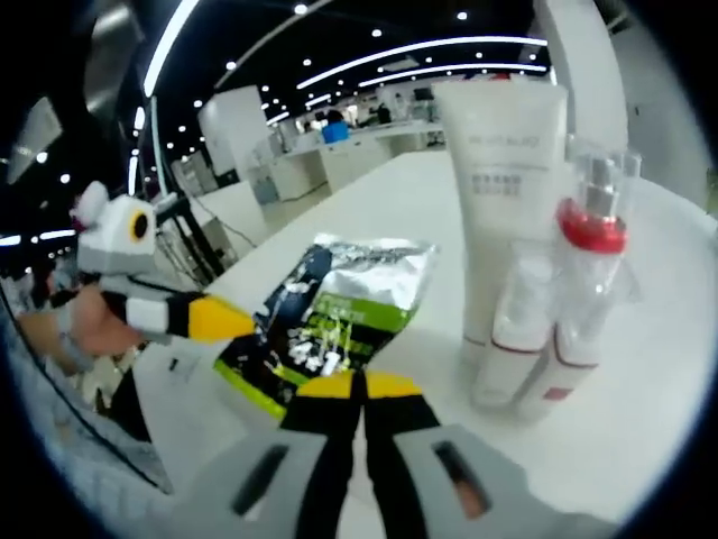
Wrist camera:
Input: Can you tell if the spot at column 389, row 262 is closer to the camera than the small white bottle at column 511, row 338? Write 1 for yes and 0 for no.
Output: 0
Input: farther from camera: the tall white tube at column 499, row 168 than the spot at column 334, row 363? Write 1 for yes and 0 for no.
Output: 0
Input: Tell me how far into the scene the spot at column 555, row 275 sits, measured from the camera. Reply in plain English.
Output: Somewhere near 6.9cm.
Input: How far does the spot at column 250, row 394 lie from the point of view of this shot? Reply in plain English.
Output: Estimated at 12.8cm.
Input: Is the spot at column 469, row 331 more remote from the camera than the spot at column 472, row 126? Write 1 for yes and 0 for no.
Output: 1
